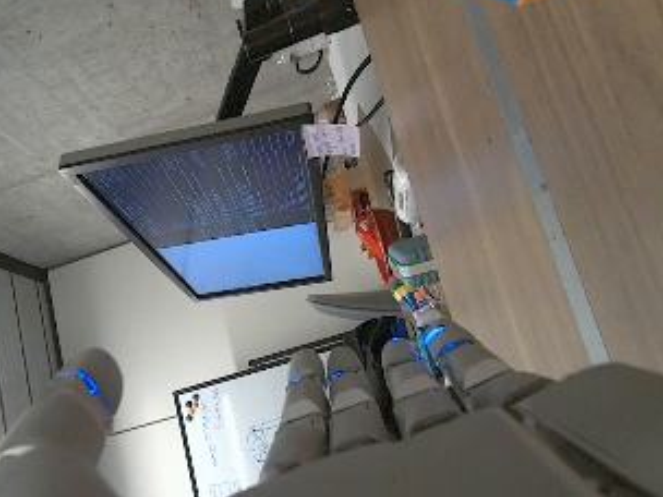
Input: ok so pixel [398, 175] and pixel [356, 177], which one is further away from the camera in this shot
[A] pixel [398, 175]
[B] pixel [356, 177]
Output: [B] pixel [356, 177]
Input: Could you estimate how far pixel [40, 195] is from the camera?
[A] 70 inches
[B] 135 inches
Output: [A] 70 inches
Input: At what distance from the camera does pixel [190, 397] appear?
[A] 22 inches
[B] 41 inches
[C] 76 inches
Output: [C] 76 inches
